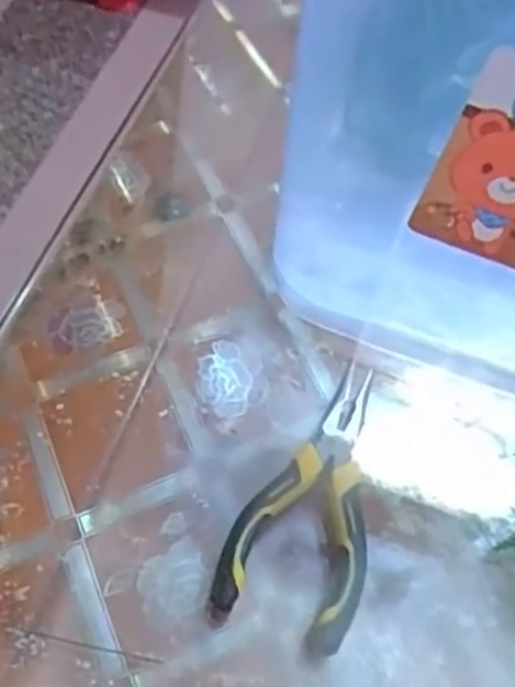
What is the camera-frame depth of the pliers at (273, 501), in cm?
39.1
